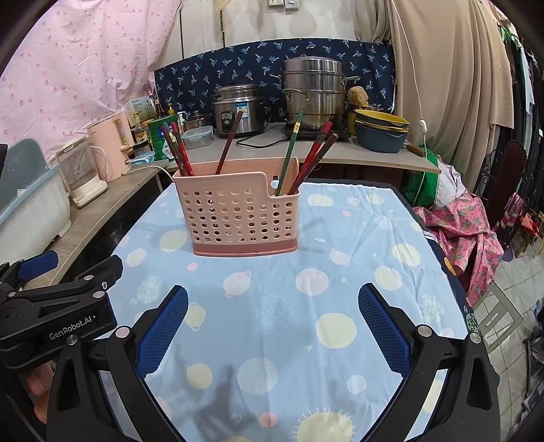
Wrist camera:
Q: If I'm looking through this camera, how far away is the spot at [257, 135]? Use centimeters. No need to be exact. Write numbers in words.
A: ninety-four centimetres
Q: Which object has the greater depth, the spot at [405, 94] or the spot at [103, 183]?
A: the spot at [405, 94]
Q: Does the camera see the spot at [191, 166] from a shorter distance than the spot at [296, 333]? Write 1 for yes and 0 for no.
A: 0
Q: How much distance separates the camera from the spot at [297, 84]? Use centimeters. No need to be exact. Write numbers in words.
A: seventy centimetres
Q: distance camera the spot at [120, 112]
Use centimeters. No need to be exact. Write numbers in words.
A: fifty-two centimetres
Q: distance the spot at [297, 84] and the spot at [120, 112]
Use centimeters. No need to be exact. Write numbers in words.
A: sixty-nine centimetres
